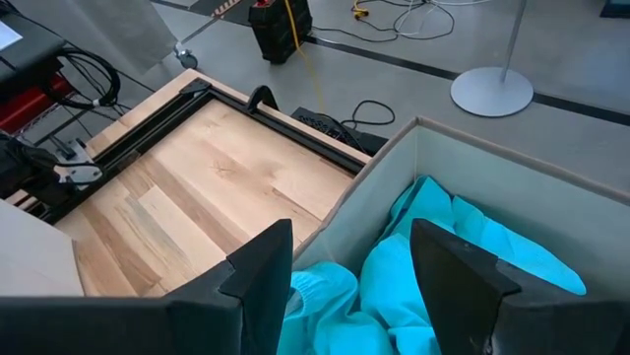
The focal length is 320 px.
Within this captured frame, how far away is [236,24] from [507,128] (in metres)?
2.107

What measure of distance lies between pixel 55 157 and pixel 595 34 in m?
2.365

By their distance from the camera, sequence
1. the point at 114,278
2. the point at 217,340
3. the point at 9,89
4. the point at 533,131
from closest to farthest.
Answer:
1. the point at 217,340
2. the point at 114,278
3. the point at 9,89
4. the point at 533,131

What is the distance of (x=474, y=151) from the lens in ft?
0.892

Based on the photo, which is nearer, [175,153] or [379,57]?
[175,153]

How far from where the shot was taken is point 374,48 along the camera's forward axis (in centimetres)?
202.4

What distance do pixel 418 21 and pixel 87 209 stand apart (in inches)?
85.38

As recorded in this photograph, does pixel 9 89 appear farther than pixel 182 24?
No

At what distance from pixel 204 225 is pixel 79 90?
3.516 ft

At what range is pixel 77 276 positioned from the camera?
0.492 metres

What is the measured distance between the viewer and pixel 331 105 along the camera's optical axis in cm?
178.6

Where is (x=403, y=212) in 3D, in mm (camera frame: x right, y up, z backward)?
(95, -37, -353)

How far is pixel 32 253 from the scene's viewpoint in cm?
43.4

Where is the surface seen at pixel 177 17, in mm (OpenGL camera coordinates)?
(-1218, 1410, -2770)

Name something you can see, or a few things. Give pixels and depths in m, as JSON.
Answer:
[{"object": "bright turquoise garment", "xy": [396, 279], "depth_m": 0.273}]

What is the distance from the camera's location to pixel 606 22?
5.649 ft

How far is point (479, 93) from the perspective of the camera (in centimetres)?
157.9

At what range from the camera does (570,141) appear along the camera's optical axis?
1331 millimetres
